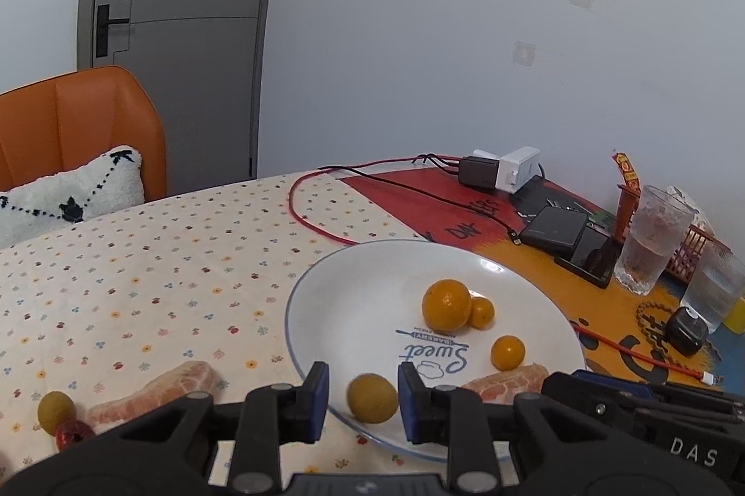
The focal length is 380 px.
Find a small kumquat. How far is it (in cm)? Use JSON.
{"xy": [481, 311], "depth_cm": 28.2}
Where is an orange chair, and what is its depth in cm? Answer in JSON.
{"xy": [62, 127], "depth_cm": 57.2}
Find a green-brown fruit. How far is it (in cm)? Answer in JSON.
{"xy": [55, 410], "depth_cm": 15.7}
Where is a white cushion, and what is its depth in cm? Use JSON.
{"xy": [47, 204], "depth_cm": 51.1}
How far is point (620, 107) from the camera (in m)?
0.562
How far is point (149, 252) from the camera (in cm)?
32.7
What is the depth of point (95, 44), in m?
1.045
